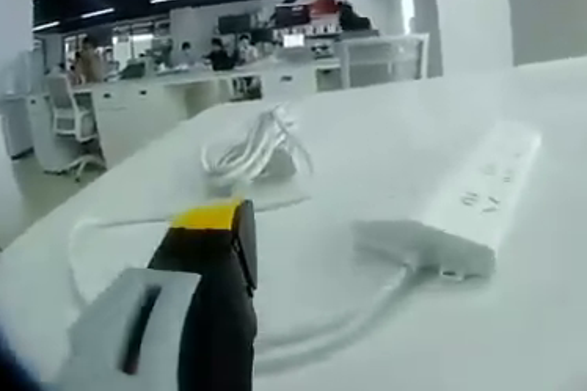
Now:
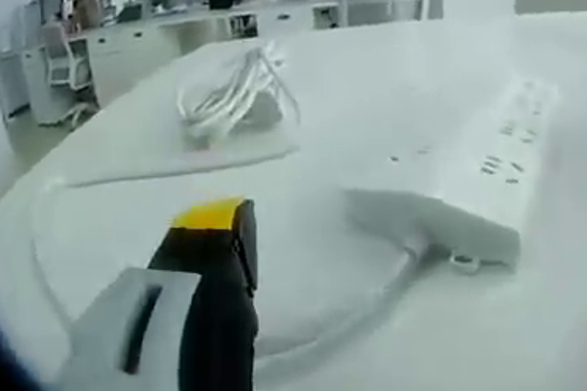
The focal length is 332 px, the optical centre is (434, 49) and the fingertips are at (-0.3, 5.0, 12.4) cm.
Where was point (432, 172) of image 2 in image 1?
[425, 205]
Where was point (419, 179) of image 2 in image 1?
[414, 210]
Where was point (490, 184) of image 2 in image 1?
[472, 213]
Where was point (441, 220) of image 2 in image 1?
[432, 241]
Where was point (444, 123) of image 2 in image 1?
[437, 167]
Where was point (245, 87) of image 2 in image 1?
[262, 145]
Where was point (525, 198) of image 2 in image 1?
[499, 222]
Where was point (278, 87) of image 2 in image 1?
[292, 144]
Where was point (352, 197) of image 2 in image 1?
[355, 228]
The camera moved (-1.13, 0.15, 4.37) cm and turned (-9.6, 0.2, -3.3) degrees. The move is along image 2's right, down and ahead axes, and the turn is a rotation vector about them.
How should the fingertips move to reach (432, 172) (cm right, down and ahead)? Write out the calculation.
Match in image 1: (425, 205)
Lens distortion: too large to triangulate
Estimated depth ≈ 15.4 cm
Right of the camera ≈ -0.1 cm
Down from the camera ≈ 6.0 cm
From the fingertips = (right, down, depth) − fingertips = (-0.1, 6.0, 15.4) − (-0.3, 5.0, 12.4) = (0.2, 1.0, 3.0) cm
Would closing now pinch that exact spot? no
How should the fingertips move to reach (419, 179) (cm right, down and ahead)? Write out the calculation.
Match in image 1: (414, 210)
Lens distortion: too large to triangulate
Estimated depth ≈ 14.8 cm
Right of the camera ≈ -0.7 cm
Down from the camera ≈ 6.1 cm
From the fingertips = (right, down, depth) − fingertips = (-0.7, 6.1, 14.8) − (-0.3, 5.0, 12.4) = (-0.4, 1.1, 2.4) cm
Would closing now pinch that exact spot? no
